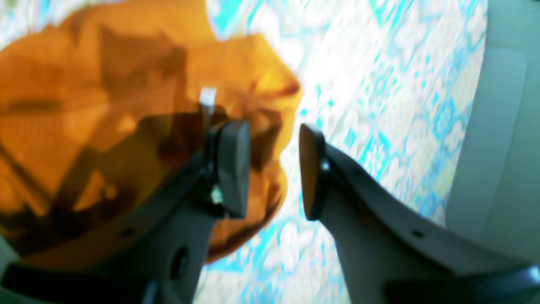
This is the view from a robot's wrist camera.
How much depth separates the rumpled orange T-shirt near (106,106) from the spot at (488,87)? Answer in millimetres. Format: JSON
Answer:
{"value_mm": 435}
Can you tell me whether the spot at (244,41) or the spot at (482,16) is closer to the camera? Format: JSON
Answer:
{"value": "spot at (244,41)"}
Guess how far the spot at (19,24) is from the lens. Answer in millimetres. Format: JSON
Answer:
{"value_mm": 128}
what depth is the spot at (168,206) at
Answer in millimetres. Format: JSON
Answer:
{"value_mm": 68}
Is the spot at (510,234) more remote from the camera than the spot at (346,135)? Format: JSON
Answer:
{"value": true}
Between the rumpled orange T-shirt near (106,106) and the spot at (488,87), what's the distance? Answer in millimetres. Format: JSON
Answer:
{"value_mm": 814}
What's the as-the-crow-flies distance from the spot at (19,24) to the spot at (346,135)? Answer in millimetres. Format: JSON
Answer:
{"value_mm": 329}
